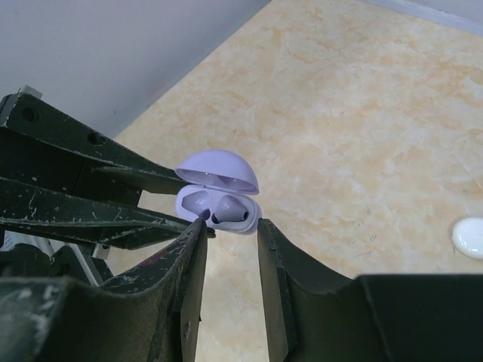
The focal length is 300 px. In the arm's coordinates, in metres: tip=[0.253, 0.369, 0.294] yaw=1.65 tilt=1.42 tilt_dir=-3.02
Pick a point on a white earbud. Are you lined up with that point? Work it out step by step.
White earbud: at (230, 210)
Going straight down, the gripper lands at: (235, 225)
Gap right in the image ≈ -0.002 m
Gap up in the image ≈ 0.006 m
Image right, in the arm's axes = (cos(yaw), sin(yaw)) = (cos(1.65), sin(1.65)) = (-0.079, 0.997)
Image up, in the arm's axes = (-sin(yaw), cos(yaw)) = (-0.997, -0.079)
Move = gap right × image right + gap up × image up = -0.002 × (-0.079, 0.997) + 0.006 × (-0.997, -0.079) = (-0.006, -0.002) m
Goal = tip + move = (0.253, 0.369) + (-0.006, -0.002) = (0.247, 0.367) m
Length of the move = √((-0.006)² + (-0.002)²) = 0.006 m
Lined up (within 0.02 m)? 0.006 < 0.02, so yes
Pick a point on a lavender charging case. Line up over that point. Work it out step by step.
Lavender charging case: at (222, 177)
Going straight down, the gripper lands at: (235, 225)
Gap right in the image ≈ -0.002 m
Gap up in the image ≈ 0.020 m
Image right, in the arm's axes = (cos(yaw), sin(yaw)) = (cos(1.65), sin(1.65)) = (-0.079, 0.997)
Image up, in the arm's axes = (-sin(yaw), cos(yaw)) = (-0.997, -0.079)
Move = gap right × image right + gap up × image up = -0.002 × (-0.079, 0.997) + 0.020 × (-0.997, -0.079) = (-0.020, -0.004) m
Goal = tip + move = (0.253, 0.369) + (-0.020, -0.004) = (0.233, 0.365) m
Length of the move = √((-0.020)² + (-0.004)²) = 0.02040 m
Already lined up (within 0.02 m)? 0.02040 ≥ 0.02, so no
